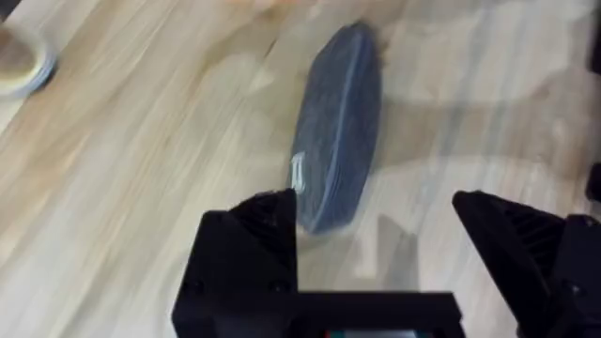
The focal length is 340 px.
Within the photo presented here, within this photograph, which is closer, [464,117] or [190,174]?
[190,174]

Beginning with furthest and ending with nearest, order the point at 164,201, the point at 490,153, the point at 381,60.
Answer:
the point at 381,60, the point at 490,153, the point at 164,201

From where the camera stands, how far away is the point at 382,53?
0.44 metres

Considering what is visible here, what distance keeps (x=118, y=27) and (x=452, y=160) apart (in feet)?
1.44

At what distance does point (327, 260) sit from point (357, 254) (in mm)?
33

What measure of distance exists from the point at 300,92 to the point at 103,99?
0.23 meters

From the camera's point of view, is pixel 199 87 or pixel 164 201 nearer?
pixel 164 201

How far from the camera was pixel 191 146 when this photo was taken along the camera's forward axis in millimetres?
392

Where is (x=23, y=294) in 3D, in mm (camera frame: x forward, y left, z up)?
(346, 278, -123)

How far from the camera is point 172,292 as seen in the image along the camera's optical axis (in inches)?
13.85

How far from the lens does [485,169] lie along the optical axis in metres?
0.40

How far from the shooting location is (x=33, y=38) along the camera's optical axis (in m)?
0.42

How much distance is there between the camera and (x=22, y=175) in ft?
1.23

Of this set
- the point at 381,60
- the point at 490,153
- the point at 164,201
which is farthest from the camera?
the point at 381,60

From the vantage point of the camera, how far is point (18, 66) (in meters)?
0.38

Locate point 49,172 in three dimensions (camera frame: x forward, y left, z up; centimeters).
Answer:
(37.8, 27.5, 0.0)

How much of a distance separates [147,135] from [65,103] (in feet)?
0.35

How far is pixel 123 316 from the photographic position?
344mm

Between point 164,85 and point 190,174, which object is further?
point 164,85

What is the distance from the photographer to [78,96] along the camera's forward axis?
40.3cm

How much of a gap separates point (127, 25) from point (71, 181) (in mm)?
206

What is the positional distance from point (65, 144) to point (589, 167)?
609 mm

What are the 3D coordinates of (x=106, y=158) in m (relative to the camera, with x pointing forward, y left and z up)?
(0.384, 0.215, 0.016)
